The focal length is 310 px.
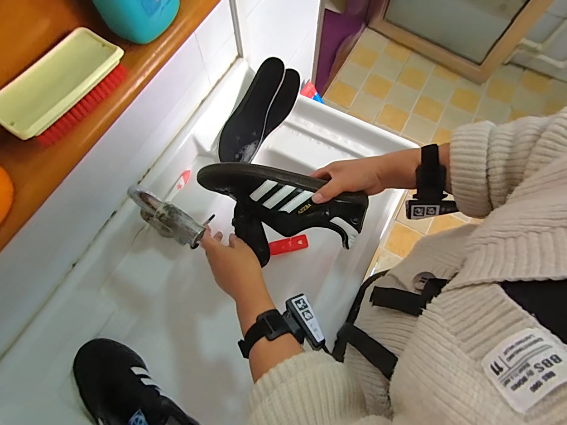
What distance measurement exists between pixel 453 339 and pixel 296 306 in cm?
22.0

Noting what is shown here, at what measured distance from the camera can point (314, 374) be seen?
30.6 cm

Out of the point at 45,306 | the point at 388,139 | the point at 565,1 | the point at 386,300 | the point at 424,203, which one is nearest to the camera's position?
the point at 386,300

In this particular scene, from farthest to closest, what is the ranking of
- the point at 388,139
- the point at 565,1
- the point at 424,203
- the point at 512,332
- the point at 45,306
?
1. the point at 565,1
2. the point at 388,139
3. the point at 45,306
4. the point at 424,203
5. the point at 512,332

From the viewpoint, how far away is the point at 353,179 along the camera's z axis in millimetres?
466

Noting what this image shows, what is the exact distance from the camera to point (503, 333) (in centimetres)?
20.9

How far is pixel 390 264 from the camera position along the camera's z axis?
144.2 centimetres

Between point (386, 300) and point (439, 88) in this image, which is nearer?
point (386, 300)

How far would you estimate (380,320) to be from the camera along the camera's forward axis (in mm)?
409

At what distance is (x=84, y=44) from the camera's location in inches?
13.06

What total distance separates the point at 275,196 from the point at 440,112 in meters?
1.626

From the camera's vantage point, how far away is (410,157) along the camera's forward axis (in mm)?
446

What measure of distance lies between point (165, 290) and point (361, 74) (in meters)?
1.673

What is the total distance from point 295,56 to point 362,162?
0.903m

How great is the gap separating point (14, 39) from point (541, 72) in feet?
7.583

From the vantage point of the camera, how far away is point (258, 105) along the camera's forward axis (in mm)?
723

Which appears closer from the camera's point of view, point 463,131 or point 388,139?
point 463,131

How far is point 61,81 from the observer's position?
1.055ft

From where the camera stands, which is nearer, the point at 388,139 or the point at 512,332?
the point at 512,332

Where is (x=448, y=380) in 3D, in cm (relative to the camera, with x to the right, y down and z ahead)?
(11.0, 11.2, 20.9)

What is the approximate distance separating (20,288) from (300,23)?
111.9cm

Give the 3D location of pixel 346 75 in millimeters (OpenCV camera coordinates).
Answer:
(363, -795, 1768)

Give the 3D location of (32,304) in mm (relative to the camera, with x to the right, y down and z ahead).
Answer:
(-418, 153, 511)
